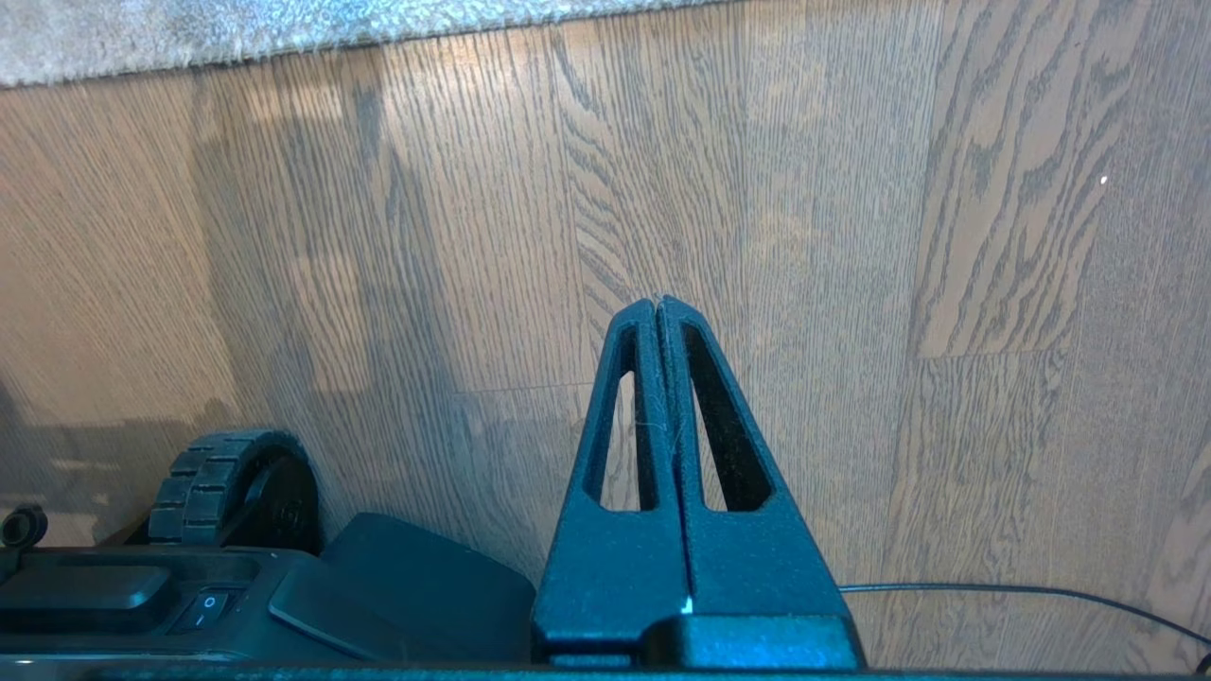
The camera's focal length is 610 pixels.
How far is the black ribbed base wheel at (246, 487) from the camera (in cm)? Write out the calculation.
Physical size: about 12.2 cm
Edges: (162, 483), (317, 492)
Size in the image = sqrt((317 - 162)^2 + (492 - 483)^2) = 155 px
Depth = focal length * physical size / size in the image = 610 * 12.2 / 155 = 48.0 cm
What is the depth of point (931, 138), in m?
0.410
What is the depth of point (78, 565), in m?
0.363
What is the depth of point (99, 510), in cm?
58.8
